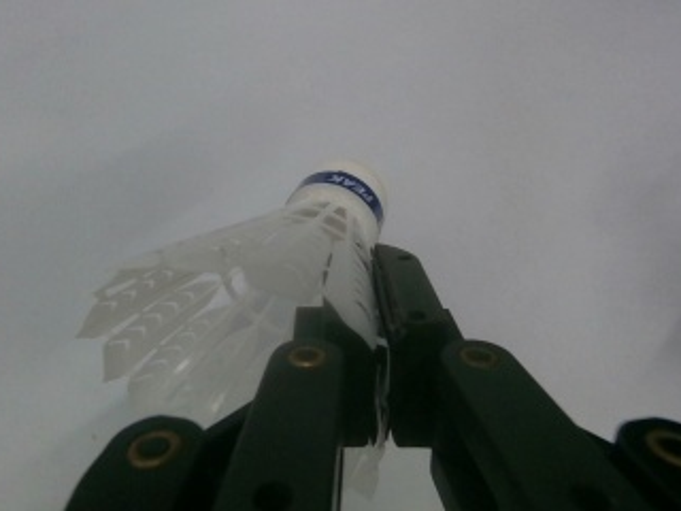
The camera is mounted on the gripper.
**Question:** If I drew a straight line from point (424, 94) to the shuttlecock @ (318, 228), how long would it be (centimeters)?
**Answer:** Approximately 17 cm.

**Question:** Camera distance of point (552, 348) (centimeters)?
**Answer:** Approximately 25 cm.

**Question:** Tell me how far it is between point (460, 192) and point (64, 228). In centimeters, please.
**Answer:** Approximately 18 cm.

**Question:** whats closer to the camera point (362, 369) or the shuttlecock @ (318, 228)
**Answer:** Point (362, 369).

